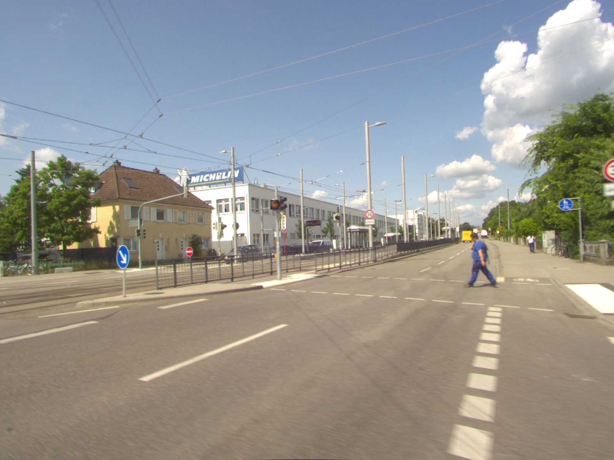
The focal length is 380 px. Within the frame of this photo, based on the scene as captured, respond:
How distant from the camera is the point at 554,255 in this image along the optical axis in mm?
25684

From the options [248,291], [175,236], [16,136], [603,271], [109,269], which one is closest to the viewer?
[248,291]

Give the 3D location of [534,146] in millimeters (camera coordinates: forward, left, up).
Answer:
(27115, -16186, 5690)

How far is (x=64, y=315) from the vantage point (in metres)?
7.84

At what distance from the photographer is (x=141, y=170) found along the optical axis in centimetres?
4197

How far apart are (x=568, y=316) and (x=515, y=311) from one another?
41.9 inches

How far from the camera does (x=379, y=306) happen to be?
28.5 ft

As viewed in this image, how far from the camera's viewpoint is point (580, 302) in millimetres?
9585

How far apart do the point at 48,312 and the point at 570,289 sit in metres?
14.2

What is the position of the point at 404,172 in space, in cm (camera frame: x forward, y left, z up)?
(3477, -890, 503)

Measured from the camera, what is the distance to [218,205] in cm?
5736

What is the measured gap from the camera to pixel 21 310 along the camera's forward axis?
9.20m

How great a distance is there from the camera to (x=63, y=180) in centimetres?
3071

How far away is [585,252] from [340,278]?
13918mm

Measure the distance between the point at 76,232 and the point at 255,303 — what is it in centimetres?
2737

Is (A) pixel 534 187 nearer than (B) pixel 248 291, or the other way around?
(B) pixel 248 291

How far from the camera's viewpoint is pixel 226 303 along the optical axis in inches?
355

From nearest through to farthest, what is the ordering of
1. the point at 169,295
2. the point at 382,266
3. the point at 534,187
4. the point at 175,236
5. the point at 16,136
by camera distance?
1. the point at 169,295
2. the point at 16,136
3. the point at 382,266
4. the point at 534,187
5. the point at 175,236

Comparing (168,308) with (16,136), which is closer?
(168,308)

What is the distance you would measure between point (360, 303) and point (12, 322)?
7364 millimetres

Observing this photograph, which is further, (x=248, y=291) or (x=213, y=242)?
(x=213, y=242)

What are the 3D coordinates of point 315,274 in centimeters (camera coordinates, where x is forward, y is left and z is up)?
(1674, -36, -189)

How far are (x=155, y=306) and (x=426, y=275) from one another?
1204 centimetres
